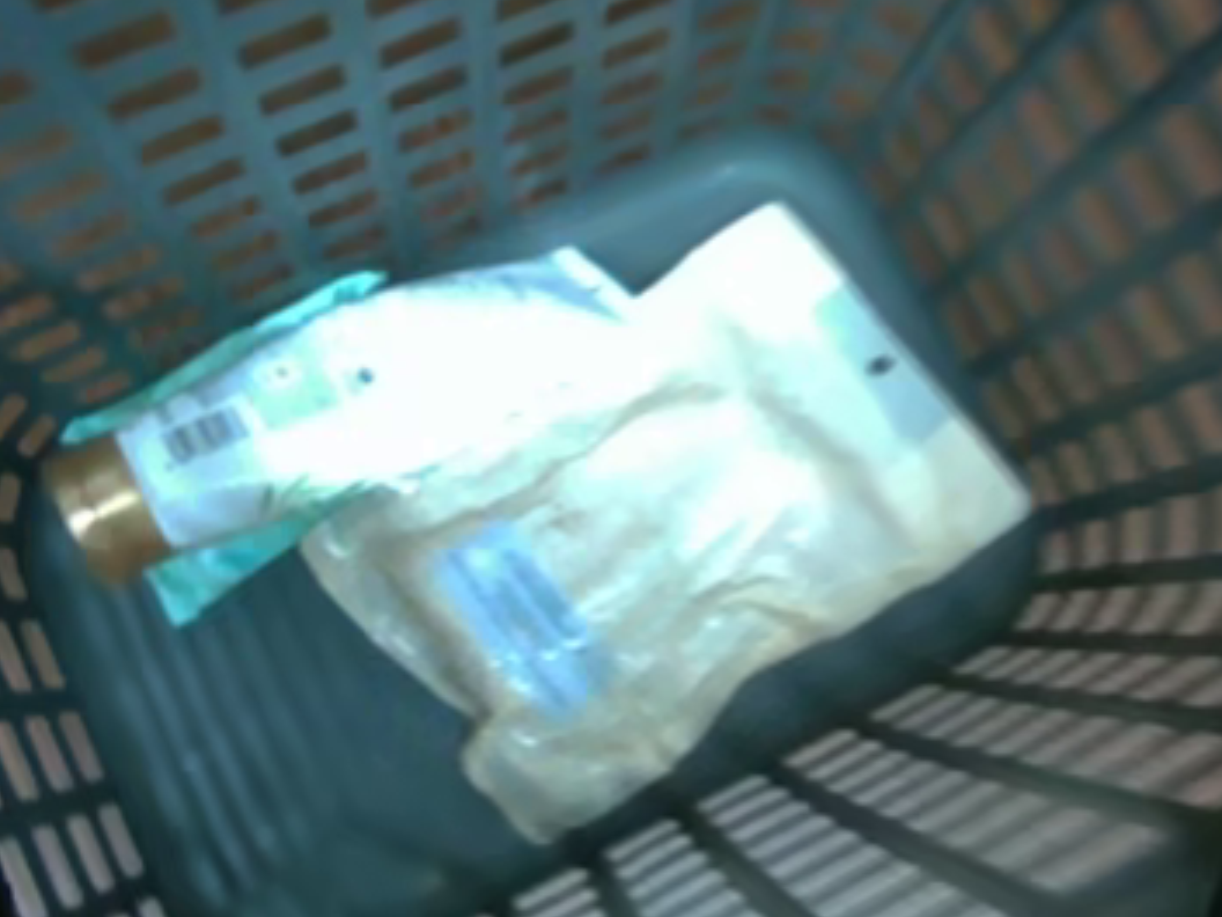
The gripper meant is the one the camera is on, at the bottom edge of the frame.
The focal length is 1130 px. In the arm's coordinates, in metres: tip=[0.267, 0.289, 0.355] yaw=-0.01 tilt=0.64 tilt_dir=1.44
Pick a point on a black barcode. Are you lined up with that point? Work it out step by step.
Black barcode: at (213, 432)
Going straight down, the gripper lands at: (507, 763)
Offset right in the image ≈ -0.102 m
Offset up in the image ≈ 0.109 m
Image right, in the arm's axes = (cos(yaw), sin(yaw)) = (cos(-0.01), sin(-0.01)) = (1.000, -0.010)
Image up, in the arm's axes = (-sin(yaw), cos(yaw)) = (0.010, 1.000)
Move = offset right × image right + offset up × image up = -0.102 × (1.000, -0.010) + 0.109 × (0.010, 1.000) = (-0.101, 0.110) m
New position = tip + move = (0.267, 0.289) + (-0.101, 0.110) = (0.166, 0.399) m
Length of the move = √((-0.101)² + 0.110²) = 0.149 m
Lined up (within 0.02 m)? 0.149 ≥ 0.02, so no
